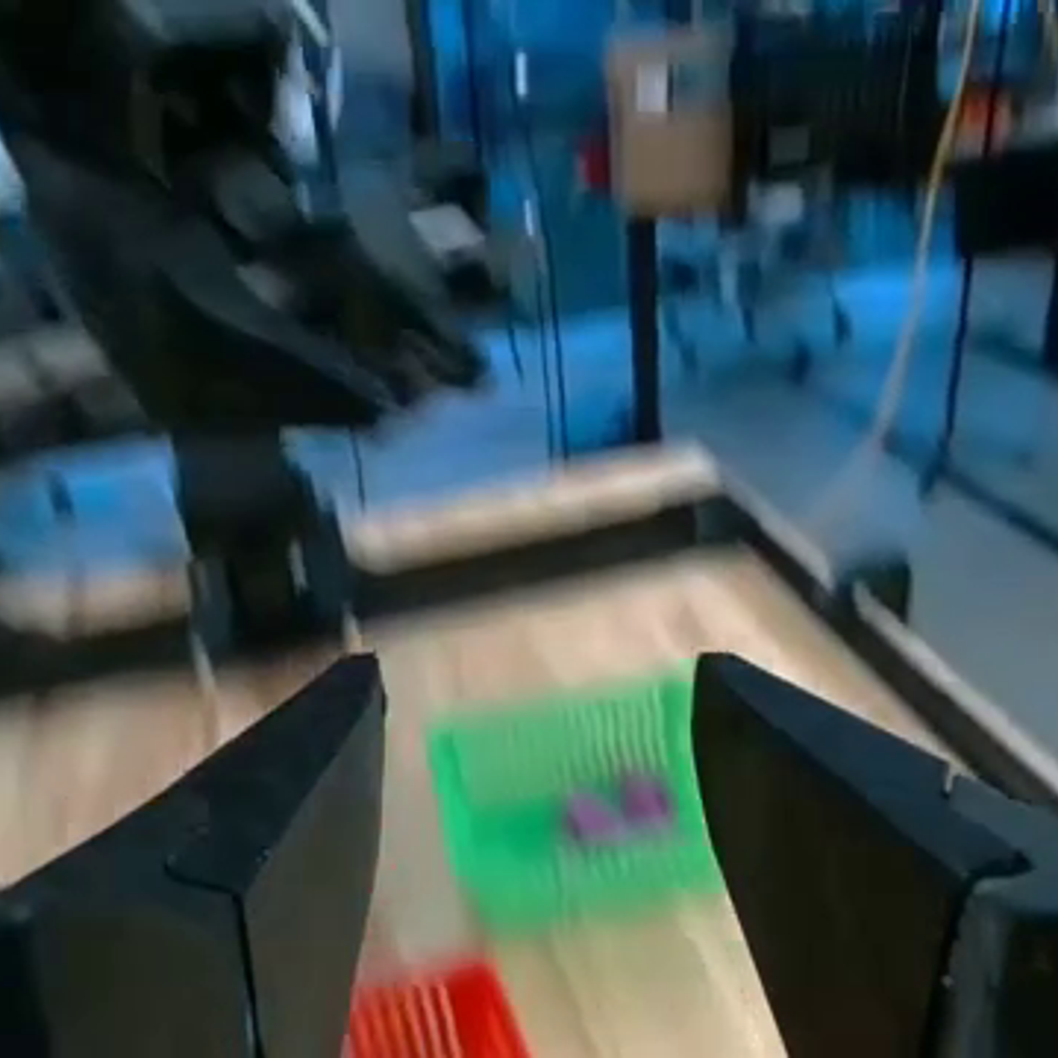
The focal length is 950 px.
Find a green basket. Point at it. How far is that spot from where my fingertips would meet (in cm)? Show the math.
Where the fingertips would meet: pixel (554, 689), depth ≈ 10.9 cm
Green basket: pixel (518, 753), depth ≈ 53.0 cm
Ahead = object depth - fingertip depth = 53.0 - 10.9 = 42.1 cm
Right of the fingertips ≈ 2.1 cm
Down from the fingertips ≈ 10.7 cm
Straight-line distance = √(ahead² + right² + down²) = √(42.1² + 2.1² + 10.7²) = 43.5 cm
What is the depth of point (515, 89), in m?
3.26
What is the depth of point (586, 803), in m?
0.51
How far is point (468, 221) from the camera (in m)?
0.32
